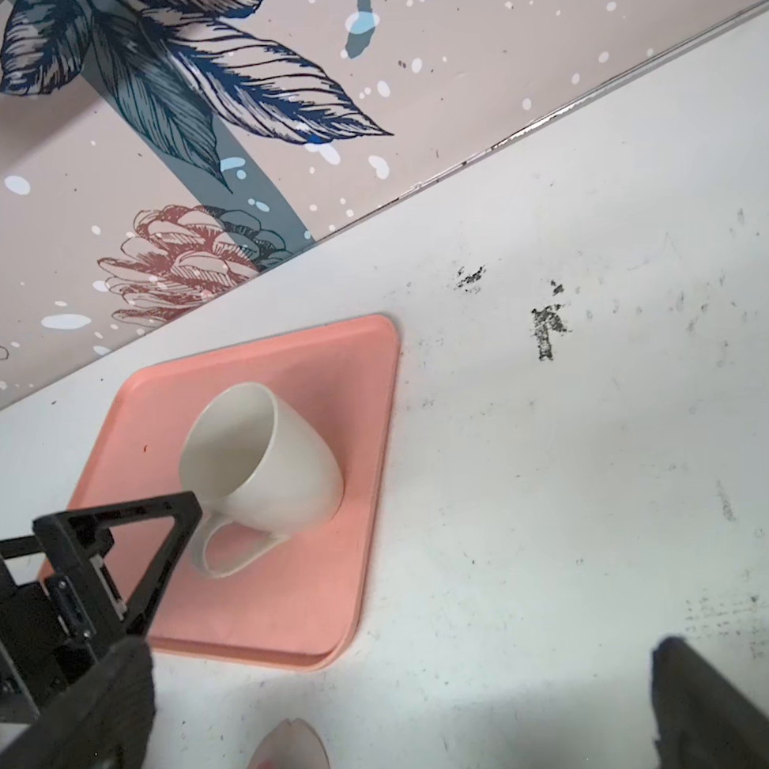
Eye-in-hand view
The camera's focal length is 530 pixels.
The distance from the fingertips to the salmon-pink tray at pixel column 275, row 616 is 33.1 cm.
Compared with the jaws, the white mug at pixel column 259, row 471 is off to the left.
The approach-axis offset between the TCP and the white mug at pixel column 259, row 471 is 21.1 cm.
